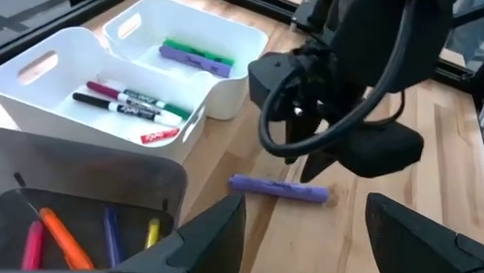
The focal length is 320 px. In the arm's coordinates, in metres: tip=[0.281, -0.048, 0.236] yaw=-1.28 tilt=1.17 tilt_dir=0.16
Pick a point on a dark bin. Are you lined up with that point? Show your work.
Dark bin: at (63, 239)
Going straight down, the gripper lands: below the picture
Error right in the picture ~ -0.158 m
Error up in the picture ~ 0.087 m
Picture right, in the arm's axes = (cos(yaw), sin(yaw)) = (cos(-1.28), sin(-1.28)) = (0.287, -0.958)
Picture up, in the arm's axes = (-sin(yaw), cos(yaw)) = (0.958, 0.287)
Move = error right * picture right + error up * picture up = -0.158 * (0.287, -0.958) + 0.087 * (0.958, 0.287) = (0.038, 0.176) m
Goal = tip + move = (0.281, -0.048) + (0.038, 0.176) = (0.319, 0.128) m
Distance to move = sqrt(0.038**2 + 0.176**2) = 0.180 m
Lined up (within 0.02 m)? 0.180 >= 0.02, so no
